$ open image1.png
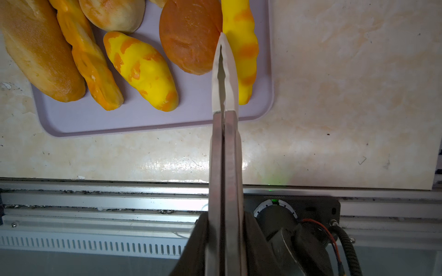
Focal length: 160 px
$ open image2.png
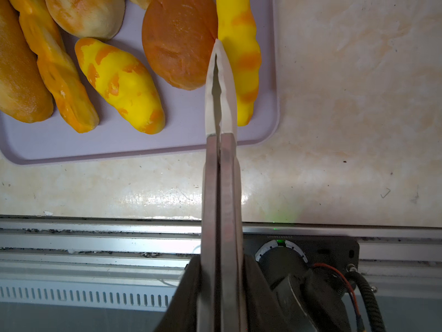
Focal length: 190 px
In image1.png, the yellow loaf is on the left.
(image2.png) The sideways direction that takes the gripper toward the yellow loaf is left.
